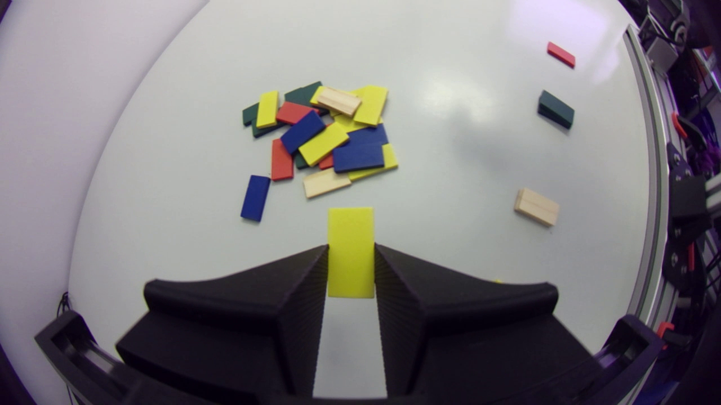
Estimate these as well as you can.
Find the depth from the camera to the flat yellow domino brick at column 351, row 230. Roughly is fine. Its depth is about 14 centimeters.
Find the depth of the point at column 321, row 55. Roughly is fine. Its depth is about 27 centimeters.
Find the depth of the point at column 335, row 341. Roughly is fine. Its depth is about 18 centimeters.
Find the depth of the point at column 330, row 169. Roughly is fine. Its depth is about 22 centimeters.
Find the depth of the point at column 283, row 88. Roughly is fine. Its depth is about 27 centimeters.
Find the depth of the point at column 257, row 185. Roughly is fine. Its depth is about 23 centimeters.
